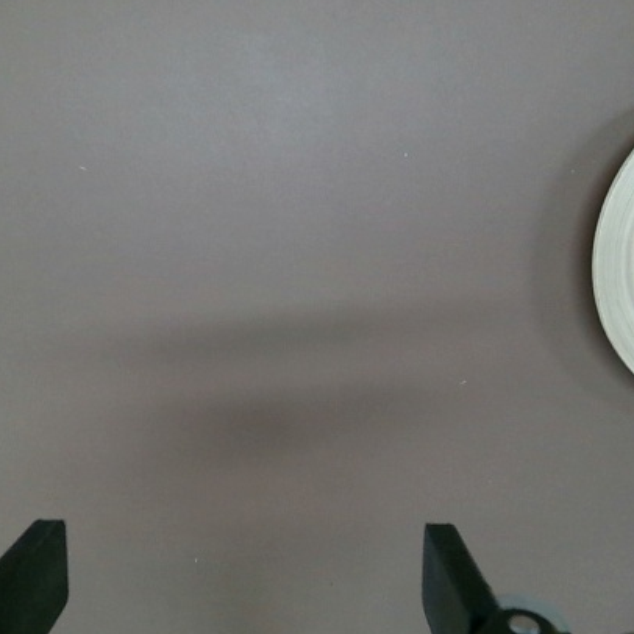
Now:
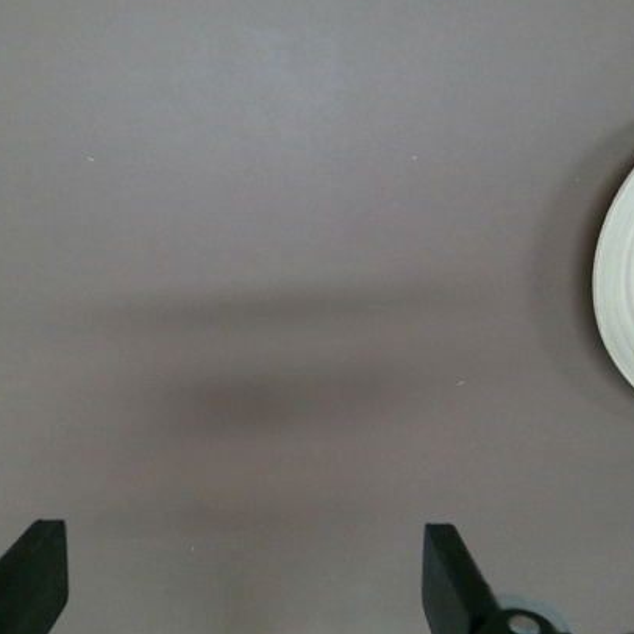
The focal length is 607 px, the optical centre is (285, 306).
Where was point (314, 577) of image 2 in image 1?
[321, 585]
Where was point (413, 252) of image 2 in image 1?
[408, 250]
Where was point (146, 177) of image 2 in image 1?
[137, 183]
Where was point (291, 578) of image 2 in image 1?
[297, 587]
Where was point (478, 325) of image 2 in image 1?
[478, 322]
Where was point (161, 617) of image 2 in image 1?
[166, 631]
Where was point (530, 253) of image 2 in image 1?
[527, 247]
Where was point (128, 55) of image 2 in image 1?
[117, 63]
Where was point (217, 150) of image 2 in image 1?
[208, 154]
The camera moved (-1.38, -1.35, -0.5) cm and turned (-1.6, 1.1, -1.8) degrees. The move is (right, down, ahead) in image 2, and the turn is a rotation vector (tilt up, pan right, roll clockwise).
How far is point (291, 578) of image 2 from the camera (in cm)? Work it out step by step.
In image 1: (297, 587)
Lens distortion: small
With the camera's turn undone = (297, 587) rotated by (1.6, -1.1, 1.8) degrees = (277, 567)
Disparity in x = 277 - 291 = -14 px
Pixels from centre = 277 - 285 = -8 px
Depth = (focal length · move right - pixels from centre · move ahead) / disparity = (607 · (-1.38) - (-8) · (-0.5)) / (-14) = (-837.66 - 4) / (-14) = -841.66 / (-14) = 60.1 cm
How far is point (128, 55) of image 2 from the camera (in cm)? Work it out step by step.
In image 1: (117, 63)
Lens distortion: small
With the camera's turn undone = (117, 63) rotated by (1.6, -1.1, 1.8) degrees = (110, 36)
Disparity in y = 36 - 55 = -19 px
Pixels from centre = 36 - 306 = -270 px
Depth = (focal length · move down - pixels from centre · move ahead) / disparity = (607 · (-1.35) - (-270) · (-0.5)) / (-19) = (-819.45 - 135) / (-19) = -954.45 / (-19) = 50.2 cm
